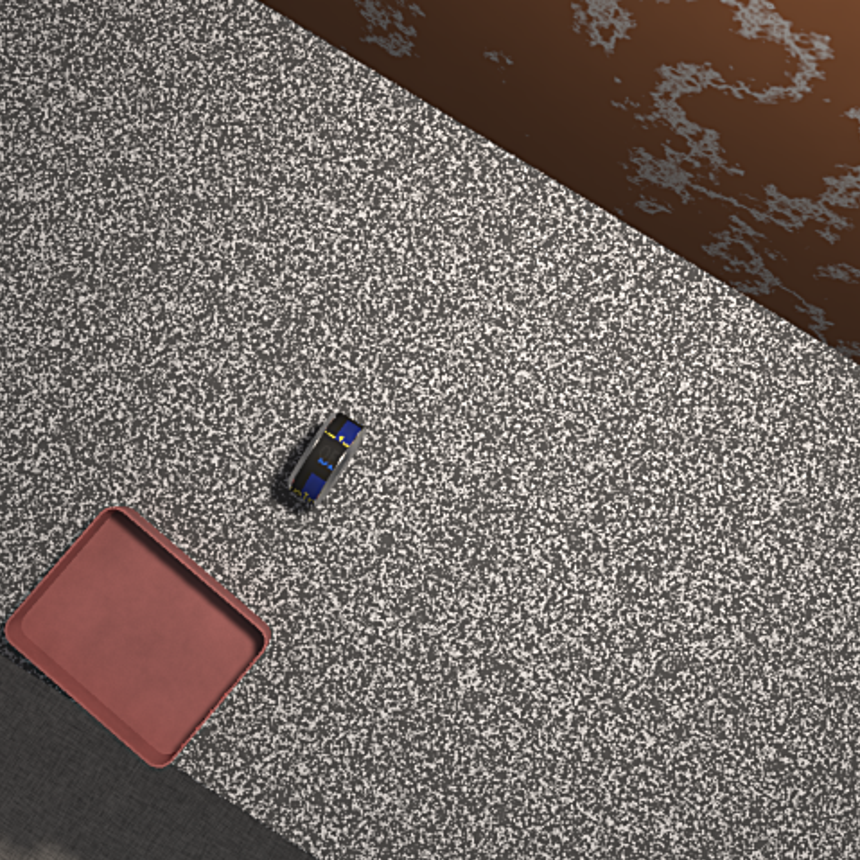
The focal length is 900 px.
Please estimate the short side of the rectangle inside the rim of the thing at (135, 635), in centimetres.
15
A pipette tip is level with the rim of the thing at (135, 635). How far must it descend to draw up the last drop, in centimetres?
3
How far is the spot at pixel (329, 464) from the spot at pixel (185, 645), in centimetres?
23
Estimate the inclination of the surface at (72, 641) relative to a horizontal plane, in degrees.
0
